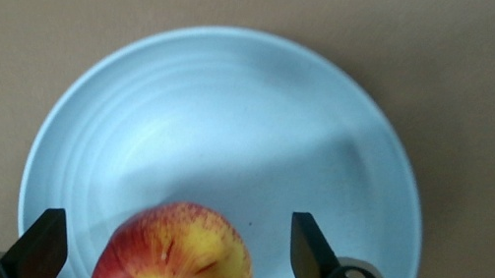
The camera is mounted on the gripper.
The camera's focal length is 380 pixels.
Operator check: the blue plate at x=230, y=120 left or right of TCP?
right
Does the TCP fall short of the blue plate at x=230, y=120 after 0.02 metres along its heading?
yes
How far sideways, vertically and forward or back is the red-and-yellow apple at x=175, y=263 from the tool tip?
0.001 metres to the left; 0.008 metres down; 0.010 metres back
Which vertical adjustment, up or down in the camera picture, aims the jaws straight at the blue plate at x=230, y=120?
up
